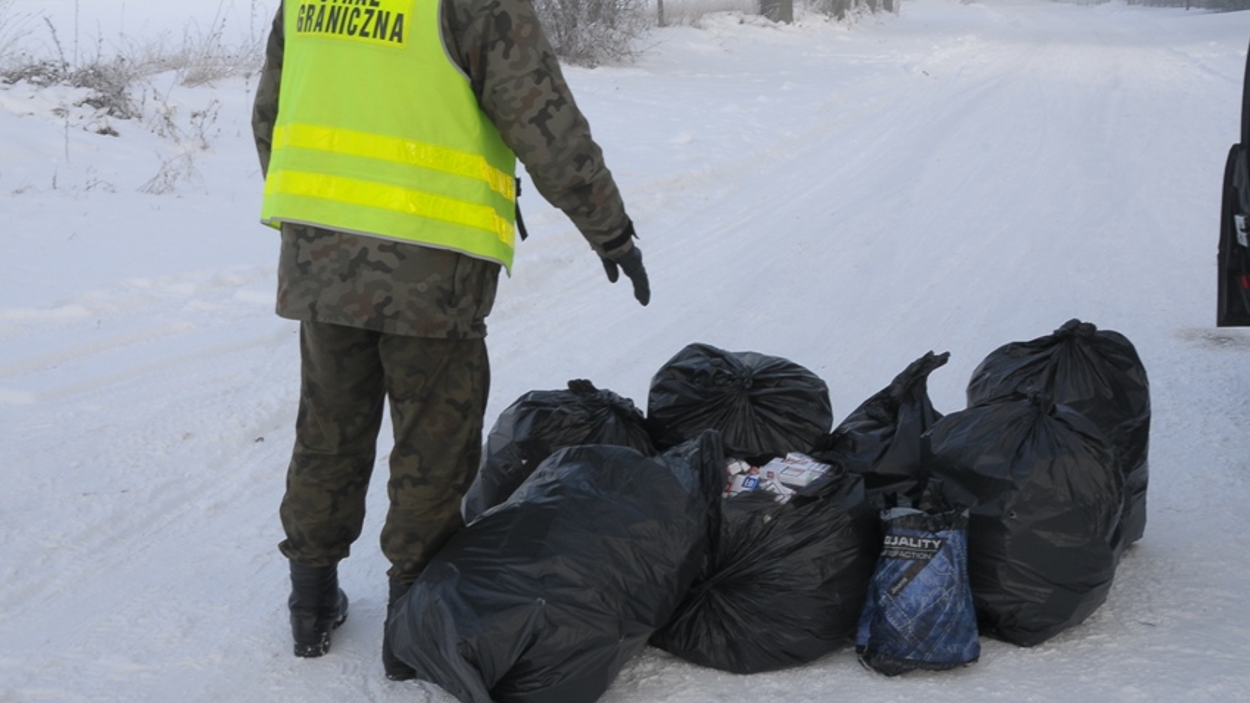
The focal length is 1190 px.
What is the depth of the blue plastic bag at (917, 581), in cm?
282.2
